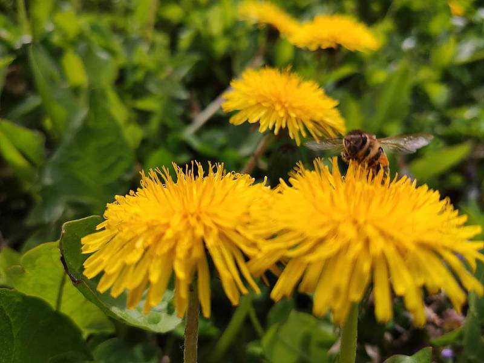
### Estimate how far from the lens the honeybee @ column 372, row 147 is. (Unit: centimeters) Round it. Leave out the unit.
14

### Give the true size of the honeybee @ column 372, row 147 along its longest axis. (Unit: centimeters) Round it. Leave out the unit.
2

